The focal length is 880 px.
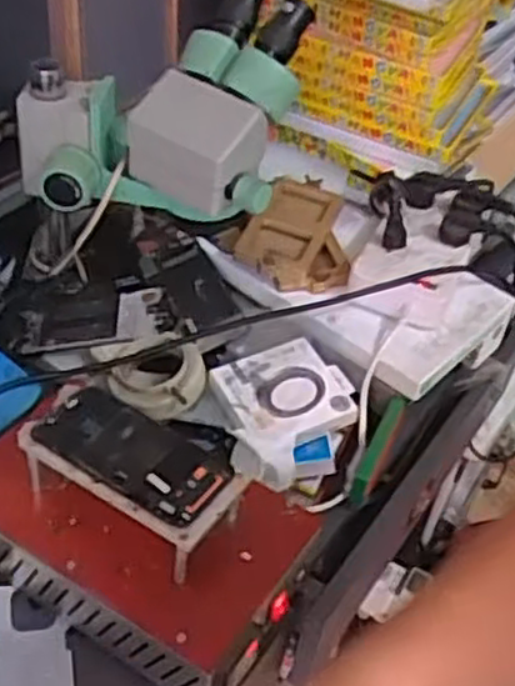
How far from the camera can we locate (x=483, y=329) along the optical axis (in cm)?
90.7

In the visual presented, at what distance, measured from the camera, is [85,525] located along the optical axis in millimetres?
670

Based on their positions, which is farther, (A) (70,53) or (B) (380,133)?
(A) (70,53)

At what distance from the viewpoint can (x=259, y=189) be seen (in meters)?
0.832

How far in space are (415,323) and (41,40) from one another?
624 millimetres

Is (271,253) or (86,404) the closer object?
(86,404)

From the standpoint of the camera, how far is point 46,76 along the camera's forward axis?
2.727 ft

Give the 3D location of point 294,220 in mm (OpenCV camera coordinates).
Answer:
(40, -133, 960)

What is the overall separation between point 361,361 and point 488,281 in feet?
0.587

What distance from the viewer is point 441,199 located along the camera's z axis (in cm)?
100.0

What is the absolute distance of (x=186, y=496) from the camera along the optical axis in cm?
62.2

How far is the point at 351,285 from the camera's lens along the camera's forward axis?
89.4cm

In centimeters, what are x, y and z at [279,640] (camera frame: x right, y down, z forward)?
(1.9, 25.3, 73.9)

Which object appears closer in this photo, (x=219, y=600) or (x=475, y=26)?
(x=219, y=600)

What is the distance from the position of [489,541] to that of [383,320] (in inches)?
18.84

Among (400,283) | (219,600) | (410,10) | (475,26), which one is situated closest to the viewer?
(219,600)

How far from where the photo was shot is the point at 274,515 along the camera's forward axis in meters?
0.694

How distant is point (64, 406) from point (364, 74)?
0.563 meters

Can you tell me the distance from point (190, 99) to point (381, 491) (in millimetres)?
436

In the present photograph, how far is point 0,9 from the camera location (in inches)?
40.63

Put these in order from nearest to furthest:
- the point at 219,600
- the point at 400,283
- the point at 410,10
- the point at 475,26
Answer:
the point at 219,600, the point at 400,283, the point at 410,10, the point at 475,26

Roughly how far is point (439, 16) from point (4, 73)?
0.572 m

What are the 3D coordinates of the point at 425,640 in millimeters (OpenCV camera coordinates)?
(73, 129, 377)
